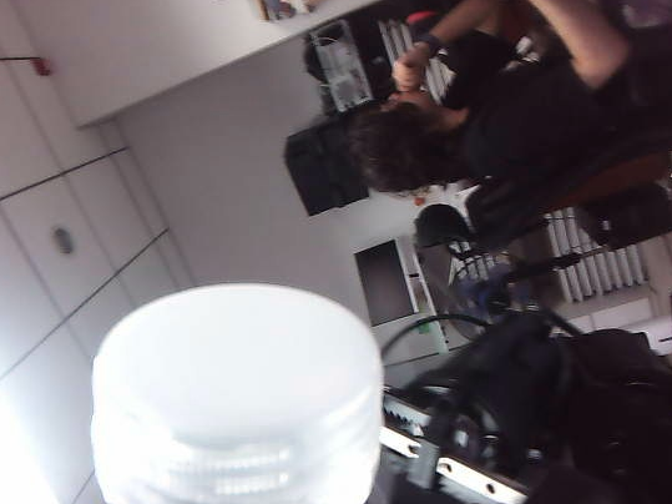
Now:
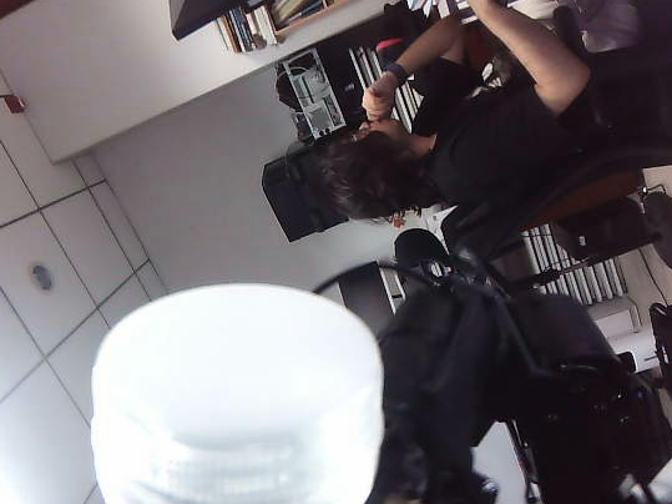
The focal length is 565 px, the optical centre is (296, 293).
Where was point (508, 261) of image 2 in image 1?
[527, 242]
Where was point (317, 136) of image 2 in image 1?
[341, 109]
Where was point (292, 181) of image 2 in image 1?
[314, 154]
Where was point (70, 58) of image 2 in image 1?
[97, 21]
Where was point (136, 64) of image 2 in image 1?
[163, 30]
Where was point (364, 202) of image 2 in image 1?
[390, 175]
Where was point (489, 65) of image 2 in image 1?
[525, 38]
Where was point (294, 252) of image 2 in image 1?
[313, 228]
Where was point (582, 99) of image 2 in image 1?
[620, 75]
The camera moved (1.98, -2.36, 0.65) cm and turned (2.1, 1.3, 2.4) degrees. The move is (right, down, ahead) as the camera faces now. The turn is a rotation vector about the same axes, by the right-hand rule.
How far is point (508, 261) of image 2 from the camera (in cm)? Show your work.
In image 1: (527, 242)
Lens distortion: small
With the camera's turn undone = (527, 242) rotated by (-2.1, -1.3, -2.4) degrees = (510, 254)
Disparity in y = 254 - 261 = -7 px, too small to triangulate
Depth by eye ≈ 273.9 cm
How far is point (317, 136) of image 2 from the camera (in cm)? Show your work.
In image 1: (341, 109)
Lens distortion: small
With the camera's turn undone = (341, 109) rotated by (-2.1, -1.3, -2.4) degrees = (320, 130)
Disparity in y = 130 - 136 = -6 px, too small to triangulate
Depth by eye ≈ 256.8 cm
